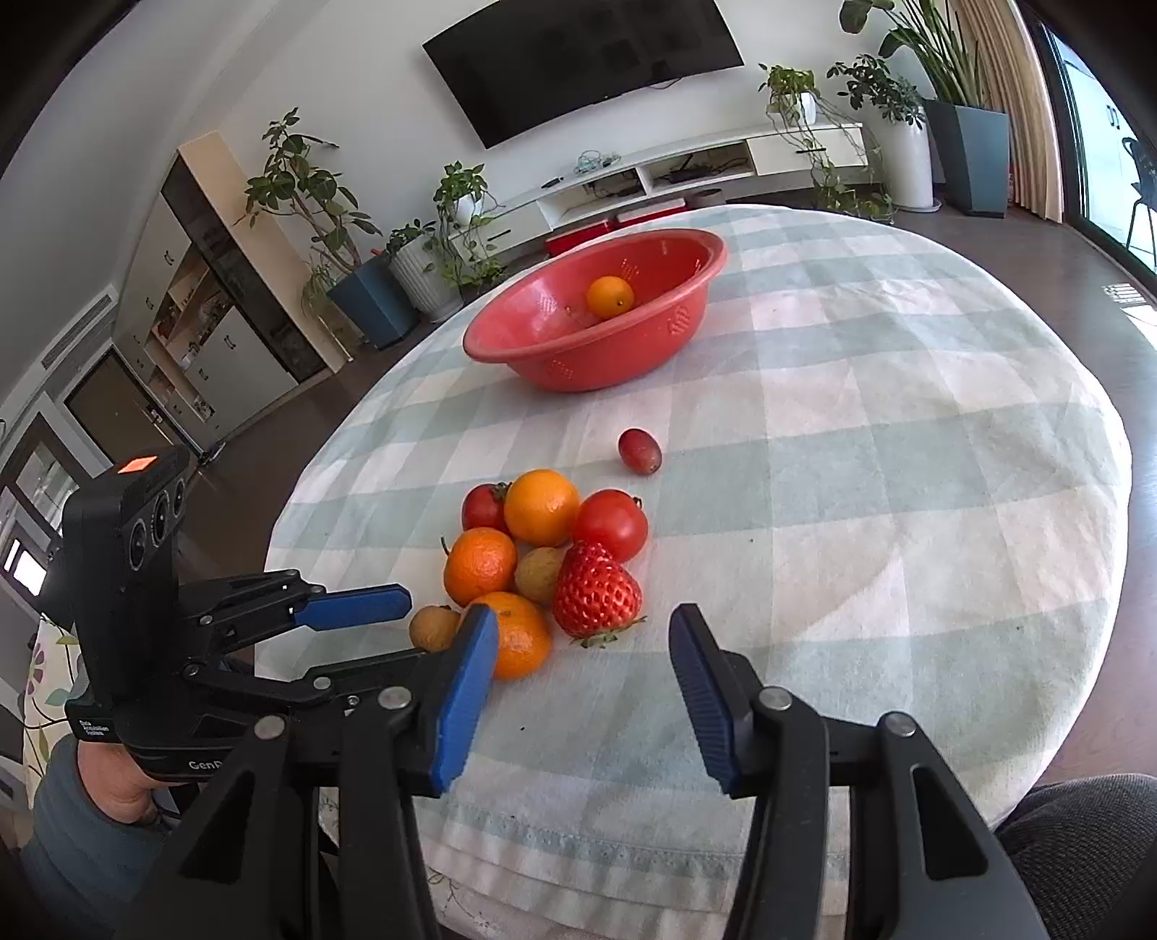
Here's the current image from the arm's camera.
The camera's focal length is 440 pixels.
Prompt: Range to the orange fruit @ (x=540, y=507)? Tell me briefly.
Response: The scene depth at the orange fruit @ (x=540, y=507) is 20.2 centimeters.

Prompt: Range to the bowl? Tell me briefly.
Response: The scene depth at the bowl is 35.7 centimeters.

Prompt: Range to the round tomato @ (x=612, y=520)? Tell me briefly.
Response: The scene depth at the round tomato @ (x=612, y=520) is 18.0 centimeters.

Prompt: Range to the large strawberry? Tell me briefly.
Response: The scene depth at the large strawberry is 15.4 centimeters.

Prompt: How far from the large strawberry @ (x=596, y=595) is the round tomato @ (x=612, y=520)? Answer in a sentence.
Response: The direct distance between the round tomato @ (x=612, y=520) and the large strawberry @ (x=596, y=595) works out to 3.7 centimeters.

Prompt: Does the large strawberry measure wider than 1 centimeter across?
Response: Yes.

